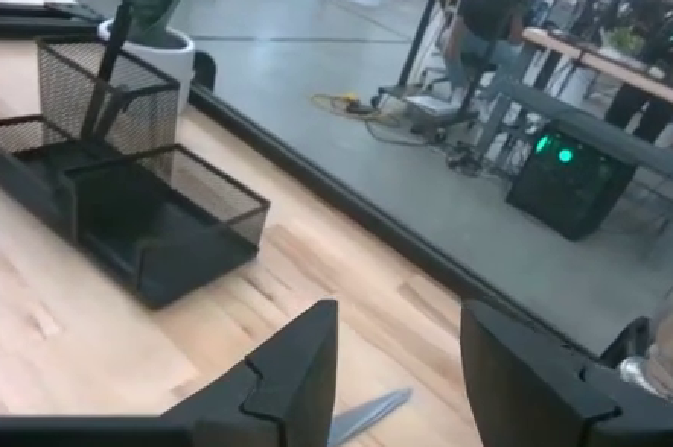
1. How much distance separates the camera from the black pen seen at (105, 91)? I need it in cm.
35.3 centimetres.
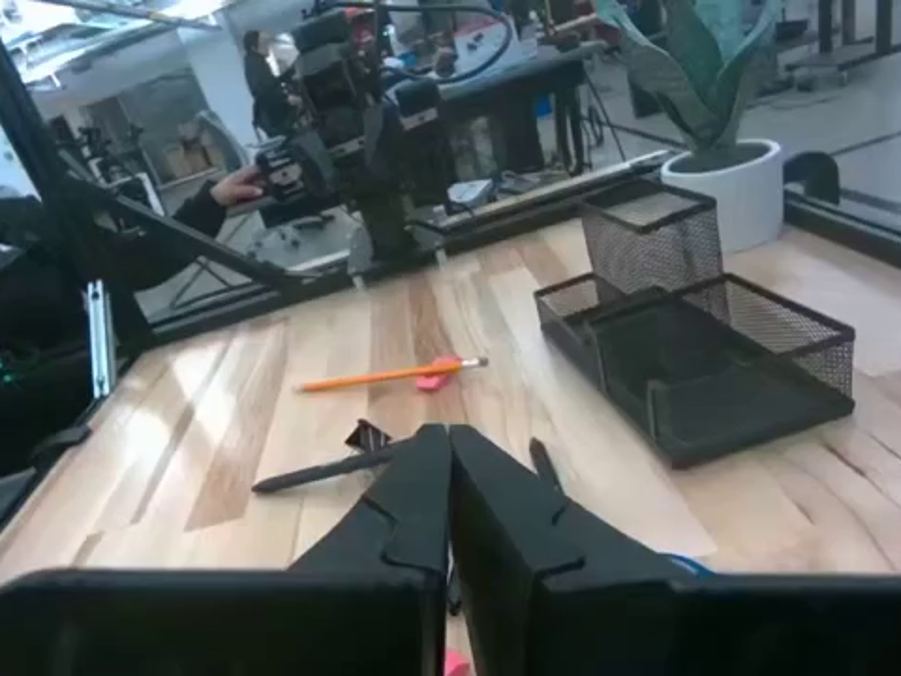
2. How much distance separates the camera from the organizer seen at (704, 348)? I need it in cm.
41.3 centimetres.
